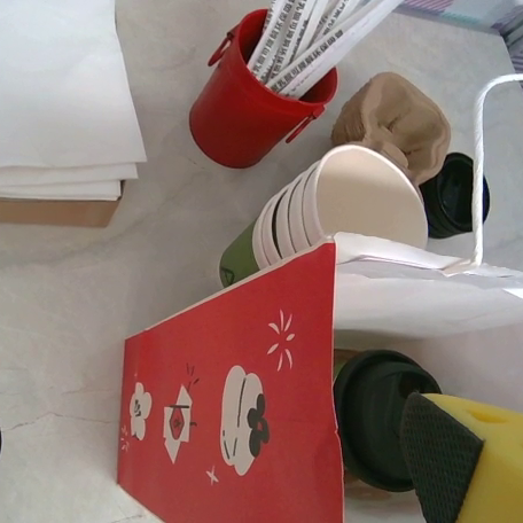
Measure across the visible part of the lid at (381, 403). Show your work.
Actual size ≈ 8.4 cm
Endpoints: (361, 479), (396, 353)
Size in the image = √((396 - 361)² + (479 - 353)²) = 131 px
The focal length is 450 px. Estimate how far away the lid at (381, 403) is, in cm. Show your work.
Depth = focal length · actual size / size in the image = 450 · 8.4 / 131 = 28.9 cm
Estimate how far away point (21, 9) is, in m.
0.355
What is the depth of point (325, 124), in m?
0.525
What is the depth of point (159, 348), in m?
0.281
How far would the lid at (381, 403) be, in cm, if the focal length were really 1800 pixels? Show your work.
Depth = focal length · actual size / size in the image = 1800 · 8.4 / 131 = 115.4 cm
